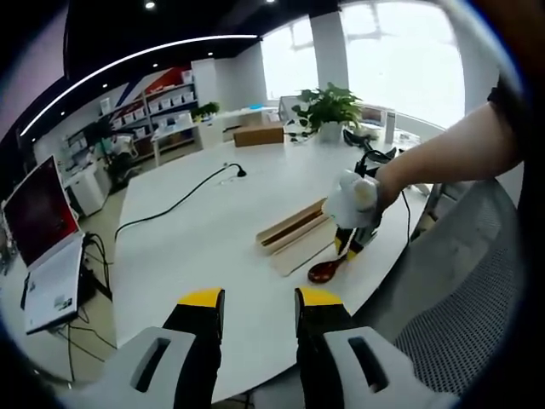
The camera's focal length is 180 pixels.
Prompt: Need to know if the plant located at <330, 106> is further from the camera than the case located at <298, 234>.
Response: yep

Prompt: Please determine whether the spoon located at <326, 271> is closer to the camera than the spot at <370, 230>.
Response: nope

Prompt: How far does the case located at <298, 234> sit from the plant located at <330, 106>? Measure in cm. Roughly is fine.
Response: about 83 centimeters

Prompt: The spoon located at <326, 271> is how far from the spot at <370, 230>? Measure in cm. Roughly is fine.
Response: about 11 centimeters

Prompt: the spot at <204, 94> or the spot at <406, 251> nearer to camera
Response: the spot at <406, 251>

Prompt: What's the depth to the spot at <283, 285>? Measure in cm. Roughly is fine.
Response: about 31 centimeters

